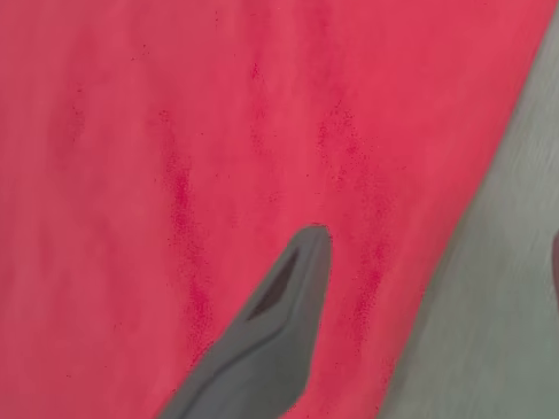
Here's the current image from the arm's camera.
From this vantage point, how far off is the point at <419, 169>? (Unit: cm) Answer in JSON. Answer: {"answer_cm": 20.9}
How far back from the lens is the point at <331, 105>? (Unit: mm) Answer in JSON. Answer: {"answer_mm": 230}
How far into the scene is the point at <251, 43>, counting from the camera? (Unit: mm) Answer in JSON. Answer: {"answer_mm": 252}
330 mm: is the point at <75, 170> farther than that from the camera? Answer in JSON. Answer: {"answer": false}
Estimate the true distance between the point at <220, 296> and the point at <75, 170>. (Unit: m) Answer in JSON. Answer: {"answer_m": 0.084}
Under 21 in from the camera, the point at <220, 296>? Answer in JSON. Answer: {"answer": true}
